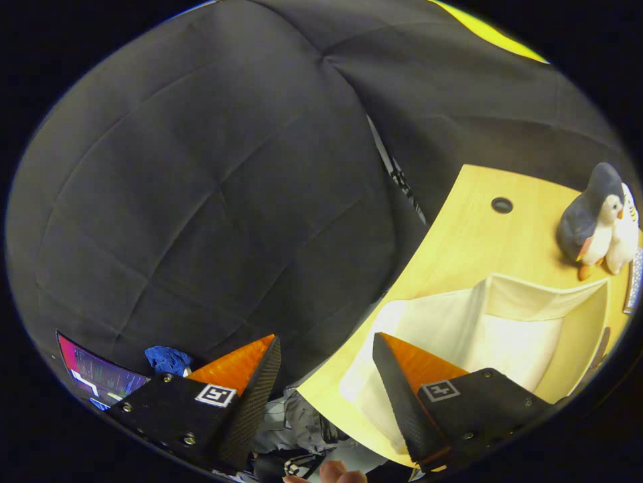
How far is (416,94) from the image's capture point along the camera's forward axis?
1.484 feet

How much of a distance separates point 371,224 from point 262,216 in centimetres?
41.7

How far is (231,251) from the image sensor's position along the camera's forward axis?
0.576 meters

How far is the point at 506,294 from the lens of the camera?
0.177 m

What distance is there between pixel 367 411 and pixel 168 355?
65.4 centimetres

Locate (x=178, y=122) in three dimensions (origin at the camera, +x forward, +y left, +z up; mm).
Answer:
(371, 347, 336)

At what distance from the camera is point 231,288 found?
605mm

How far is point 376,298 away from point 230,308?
0.682 m

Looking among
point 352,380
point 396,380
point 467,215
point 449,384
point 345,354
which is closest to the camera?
point 449,384

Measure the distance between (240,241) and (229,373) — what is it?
535mm

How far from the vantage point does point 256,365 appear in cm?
9.6

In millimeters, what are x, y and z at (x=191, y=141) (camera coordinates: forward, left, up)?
(415, 317, 282)

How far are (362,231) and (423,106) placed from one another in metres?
0.551

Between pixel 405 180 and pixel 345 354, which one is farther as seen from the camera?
pixel 405 180

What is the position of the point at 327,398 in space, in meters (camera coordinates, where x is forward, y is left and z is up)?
(0.326, -0.011, -0.351)

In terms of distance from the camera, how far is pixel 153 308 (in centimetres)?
47.2

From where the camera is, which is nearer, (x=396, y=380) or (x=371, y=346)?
(x=396, y=380)

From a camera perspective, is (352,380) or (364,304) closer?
(352,380)

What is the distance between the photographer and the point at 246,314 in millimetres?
661

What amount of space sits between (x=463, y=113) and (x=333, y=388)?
0.825m

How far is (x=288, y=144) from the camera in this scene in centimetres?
55.3

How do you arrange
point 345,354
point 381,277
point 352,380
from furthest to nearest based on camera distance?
point 381,277 → point 345,354 → point 352,380

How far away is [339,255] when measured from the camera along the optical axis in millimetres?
791
